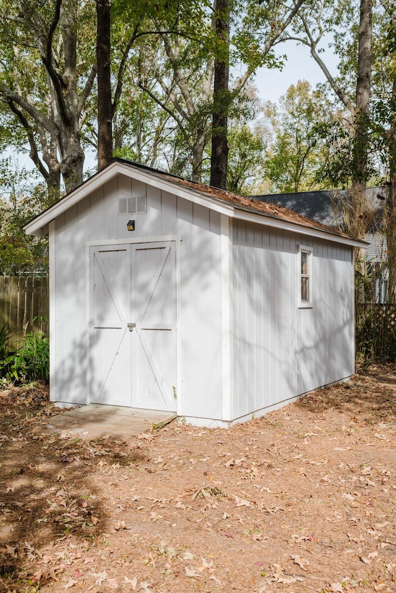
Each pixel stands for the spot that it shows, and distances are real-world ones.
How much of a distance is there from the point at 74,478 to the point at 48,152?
64.4 ft

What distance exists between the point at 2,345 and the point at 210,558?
681cm

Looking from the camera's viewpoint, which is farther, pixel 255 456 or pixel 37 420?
pixel 37 420

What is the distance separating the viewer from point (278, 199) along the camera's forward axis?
2317cm

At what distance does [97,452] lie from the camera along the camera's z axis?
5.84 m

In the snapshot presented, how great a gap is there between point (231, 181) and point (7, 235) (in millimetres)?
16483

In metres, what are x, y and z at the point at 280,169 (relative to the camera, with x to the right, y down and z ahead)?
(5.28, -8.13, 34.34)

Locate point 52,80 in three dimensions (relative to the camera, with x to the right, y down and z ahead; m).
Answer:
(-3.36, -5.01, 12.45)

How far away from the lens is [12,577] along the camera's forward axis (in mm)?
3385

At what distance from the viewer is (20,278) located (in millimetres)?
9742

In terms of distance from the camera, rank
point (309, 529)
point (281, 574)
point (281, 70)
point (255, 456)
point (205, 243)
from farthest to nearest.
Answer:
point (281, 70)
point (205, 243)
point (255, 456)
point (309, 529)
point (281, 574)

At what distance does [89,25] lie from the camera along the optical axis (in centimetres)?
1989

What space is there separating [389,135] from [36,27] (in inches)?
382

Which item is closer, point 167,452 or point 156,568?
point 156,568

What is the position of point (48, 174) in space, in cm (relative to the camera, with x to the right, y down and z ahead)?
(-647, -529, 2328)

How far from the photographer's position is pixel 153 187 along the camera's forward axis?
23.5 ft

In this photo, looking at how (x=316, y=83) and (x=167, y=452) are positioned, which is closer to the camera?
(x=167, y=452)

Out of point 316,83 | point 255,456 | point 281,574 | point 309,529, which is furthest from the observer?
point 316,83

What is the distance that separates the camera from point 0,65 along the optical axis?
20.0 metres

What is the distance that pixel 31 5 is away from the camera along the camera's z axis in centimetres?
1402

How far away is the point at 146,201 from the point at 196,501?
160 inches

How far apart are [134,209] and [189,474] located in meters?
3.66

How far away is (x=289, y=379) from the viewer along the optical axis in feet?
26.9
